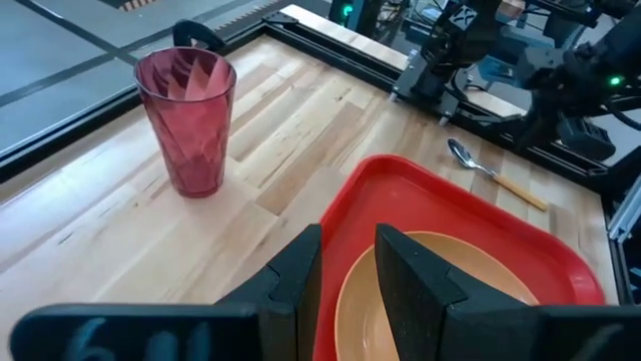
(1) Find the distance between the spot at (619, 247) and the spoon at (496, 175). Use millimeters. No need to be exact. Say it as you would aloud.
Solution: Two hundred thirteen millimetres.
(2) Which is farther from the spot the photo was taken from, the spoon at (496, 175) or the spot at (555, 64)?
Solution: The spoon at (496, 175).
(3) How much distance separates the camera from the spot at (539, 293) in millimeters? No need to be exact. Say it as you would aloud.
Solution: Four hundred twenty-one millimetres.
(4) At what distance from the camera does the spot at (241, 226) appear in millimeters? No need to be exact. Say it as you would aloud.
Solution: Three hundred ninety-three millimetres.
(5) What depth would a depth sensor at the camera report for the spot at (619, 247) in millimeters? No need to be exact. Say it as you would aloud.
Solution: Five hundred twelve millimetres.
(6) What's the camera's distance to the spot at (61, 264) in millimeters? No need to be exact. Say it as you would aloud.
Solution: Three hundred twenty-one millimetres.
(7) depth of the spot at (163, 269)
Use millimeters. No need to be exact. Say it as you would aloud.
Solution: Three hundred forty millimetres.
